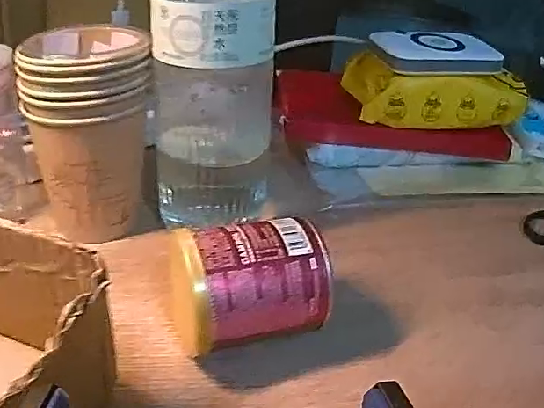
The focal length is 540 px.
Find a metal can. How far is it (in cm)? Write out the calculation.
Pixel: (245, 280)
Endpoints: (244, 223), (258, 338)
Apparent span = sqrt((258 - 244)^2 + (338 - 223)^2) = 116 px
Physical span: about 4.9 cm
Distance = focal length * physical span / apparent span = 540 * 4.9 / 116 = 22.8 cm
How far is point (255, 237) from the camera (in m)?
0.227
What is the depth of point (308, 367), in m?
0.240
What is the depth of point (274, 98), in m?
0.468
